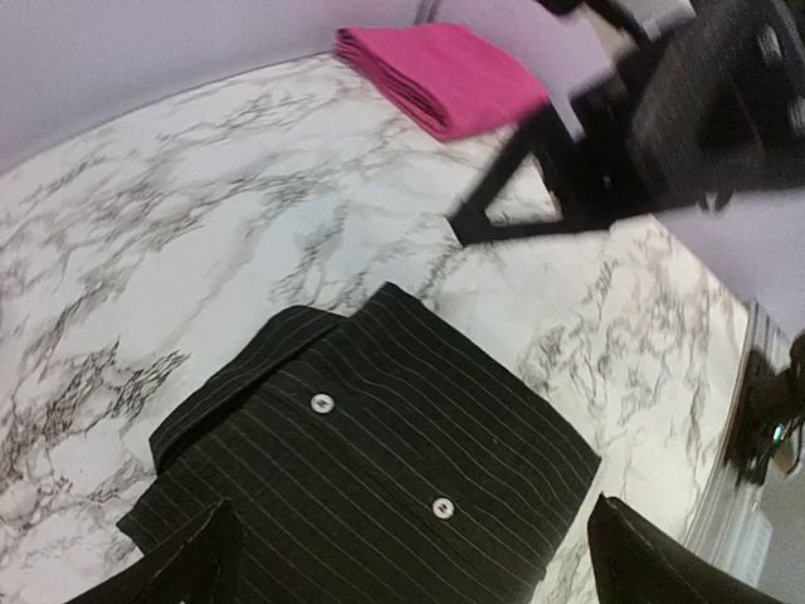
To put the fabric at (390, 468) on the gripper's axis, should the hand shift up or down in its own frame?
Move the gripper down.
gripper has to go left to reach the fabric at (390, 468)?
yep
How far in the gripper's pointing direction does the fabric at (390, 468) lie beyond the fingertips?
101mm or so.
